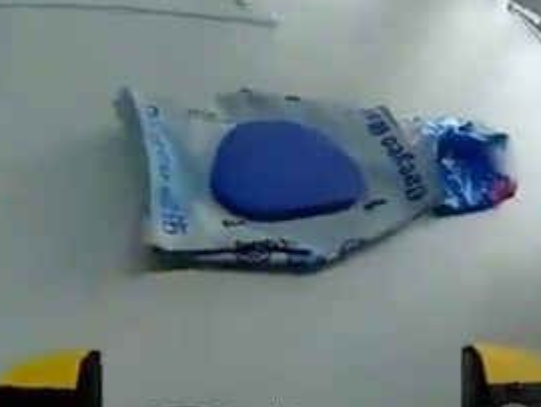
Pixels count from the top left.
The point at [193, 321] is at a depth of 8in.
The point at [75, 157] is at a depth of 9in.
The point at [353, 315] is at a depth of 9in.
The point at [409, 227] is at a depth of 12in.
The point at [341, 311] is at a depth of 9in.
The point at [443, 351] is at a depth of 9in.
